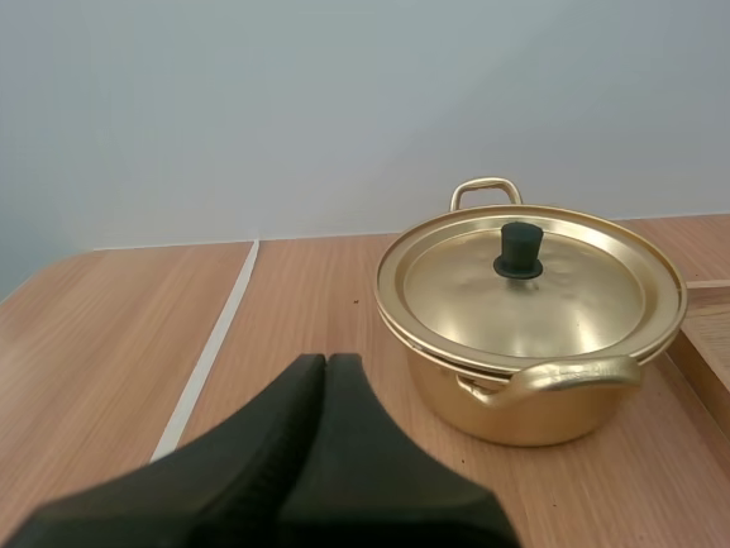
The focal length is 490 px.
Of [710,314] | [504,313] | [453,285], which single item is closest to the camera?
[504,313]

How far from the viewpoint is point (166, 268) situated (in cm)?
48.5

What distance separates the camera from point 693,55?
40.0cm

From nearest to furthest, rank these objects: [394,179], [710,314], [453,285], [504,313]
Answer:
[504,313] → [453,285] → [710,314] → [394,179]

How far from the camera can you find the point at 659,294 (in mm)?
256

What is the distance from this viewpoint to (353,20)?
0.404 metres

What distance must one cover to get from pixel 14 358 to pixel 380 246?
0.313 meters

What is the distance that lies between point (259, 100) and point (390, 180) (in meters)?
0.140

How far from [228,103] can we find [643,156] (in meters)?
0.389

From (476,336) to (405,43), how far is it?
0.280 meters

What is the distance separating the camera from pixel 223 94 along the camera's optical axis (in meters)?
0.444

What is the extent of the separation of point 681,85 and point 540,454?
354 mm

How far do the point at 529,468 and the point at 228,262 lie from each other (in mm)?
335

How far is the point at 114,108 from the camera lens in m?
0.457

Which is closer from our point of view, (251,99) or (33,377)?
(33,377)

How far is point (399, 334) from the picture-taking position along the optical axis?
0.258 meters

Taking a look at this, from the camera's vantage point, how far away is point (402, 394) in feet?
1.029

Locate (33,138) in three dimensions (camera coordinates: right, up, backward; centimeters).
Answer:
(-31.7, 13.0, -47.9)

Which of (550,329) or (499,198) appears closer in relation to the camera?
(550,329)

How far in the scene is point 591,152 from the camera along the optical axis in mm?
451

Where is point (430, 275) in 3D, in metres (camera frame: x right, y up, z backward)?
(0.041, -0.001, -0.303)

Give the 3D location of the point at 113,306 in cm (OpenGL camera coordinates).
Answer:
(-21.8, -2.9, -43.4)

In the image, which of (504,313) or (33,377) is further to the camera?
(33,377)
